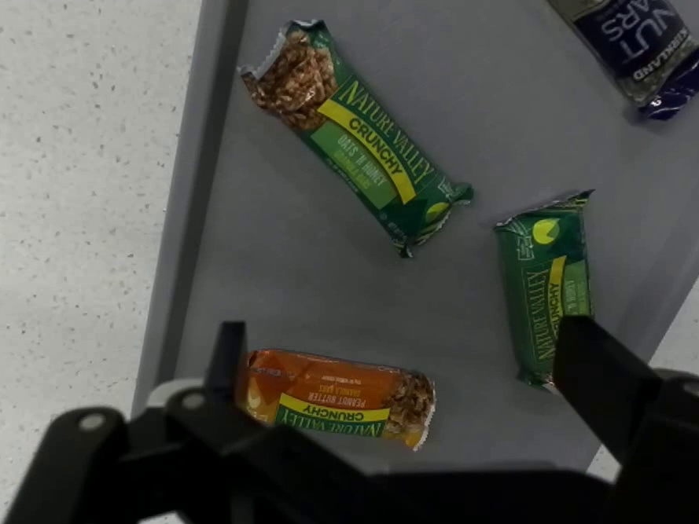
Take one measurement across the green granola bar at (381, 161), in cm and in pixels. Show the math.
True size ≈ 12.4 cm
Opposite edges: (275, 47), (441, 225)
Size in pixels = √((441 − 275)² + (225 − 47)²) = 243 px
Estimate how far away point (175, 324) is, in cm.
32.4
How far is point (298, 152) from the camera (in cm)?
29.9
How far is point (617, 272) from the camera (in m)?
0.346
